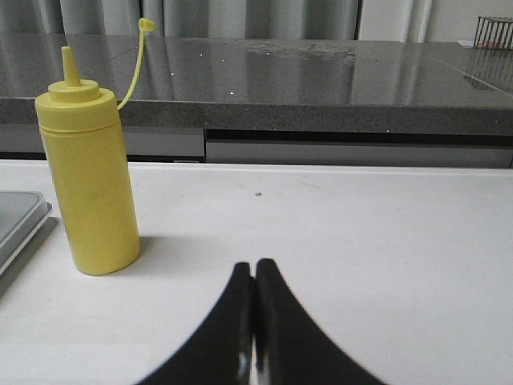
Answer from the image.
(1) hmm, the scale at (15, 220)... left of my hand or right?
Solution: left
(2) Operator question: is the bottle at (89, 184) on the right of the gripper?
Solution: Nope.
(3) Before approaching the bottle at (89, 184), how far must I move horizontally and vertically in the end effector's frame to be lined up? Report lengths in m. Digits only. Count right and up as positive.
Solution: [-0.141, -0.045]
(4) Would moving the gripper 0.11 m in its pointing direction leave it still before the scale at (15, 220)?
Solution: Yep.
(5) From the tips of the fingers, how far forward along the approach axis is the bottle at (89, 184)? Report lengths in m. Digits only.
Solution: 0.209
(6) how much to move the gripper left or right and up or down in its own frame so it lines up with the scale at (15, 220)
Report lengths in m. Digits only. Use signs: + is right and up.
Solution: [-0.237, -0.100]
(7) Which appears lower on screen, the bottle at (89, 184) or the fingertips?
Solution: The fingertips.
